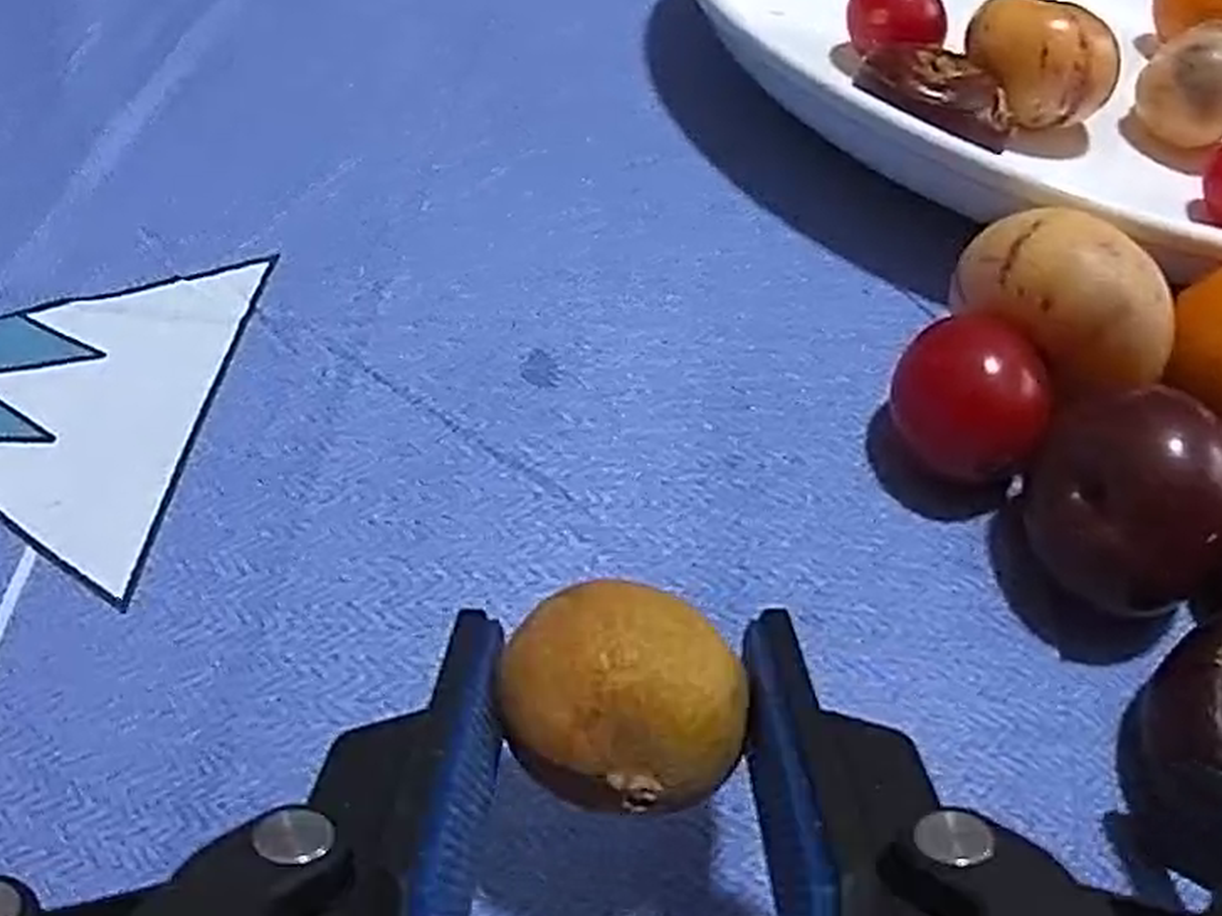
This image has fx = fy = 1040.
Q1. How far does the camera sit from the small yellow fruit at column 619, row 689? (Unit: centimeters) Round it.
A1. 10

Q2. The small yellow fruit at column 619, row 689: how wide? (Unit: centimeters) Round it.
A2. 3

